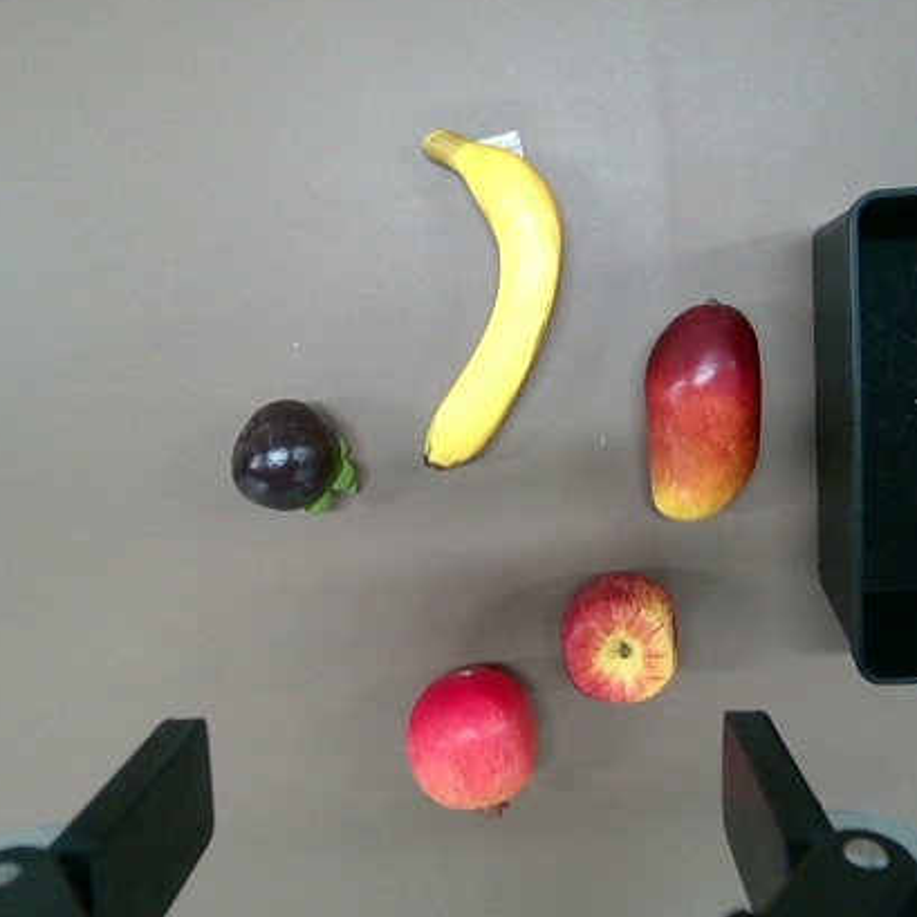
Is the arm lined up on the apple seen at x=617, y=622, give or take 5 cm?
No

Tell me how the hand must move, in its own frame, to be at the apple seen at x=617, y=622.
Move the gripper 6 cm right, 8 cm down and 30 cm forward.

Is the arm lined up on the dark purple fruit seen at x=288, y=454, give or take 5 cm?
No

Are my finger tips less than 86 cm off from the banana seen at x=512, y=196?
Yes

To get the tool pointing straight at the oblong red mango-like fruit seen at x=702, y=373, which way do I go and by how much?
You'd go 10 cm right and 5 cm up.

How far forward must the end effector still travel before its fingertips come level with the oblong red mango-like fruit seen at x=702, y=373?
30 cm from the fingertips.

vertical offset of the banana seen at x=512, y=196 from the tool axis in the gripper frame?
Go 15 cm up.

